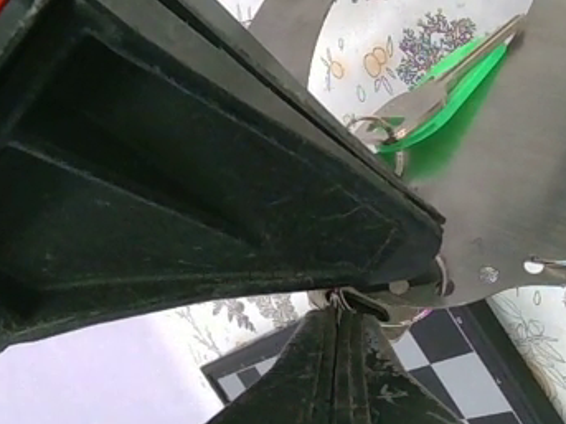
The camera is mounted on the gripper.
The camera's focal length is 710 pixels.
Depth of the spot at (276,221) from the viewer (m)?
Approximately 0.128 m.
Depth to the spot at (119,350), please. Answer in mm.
I'd estimate 658 mm.
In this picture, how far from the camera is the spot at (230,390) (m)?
The depth is 0.567 m.
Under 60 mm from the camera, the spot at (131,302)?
Nope.
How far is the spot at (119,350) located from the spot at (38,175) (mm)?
It's about 566 mm.
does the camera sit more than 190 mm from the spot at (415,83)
Yep.
